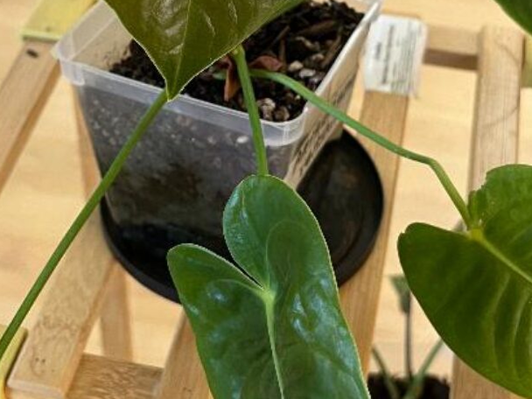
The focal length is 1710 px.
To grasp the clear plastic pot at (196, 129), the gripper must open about four inches.
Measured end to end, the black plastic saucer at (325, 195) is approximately four inches.
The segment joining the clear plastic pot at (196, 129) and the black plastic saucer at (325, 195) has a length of four inches.
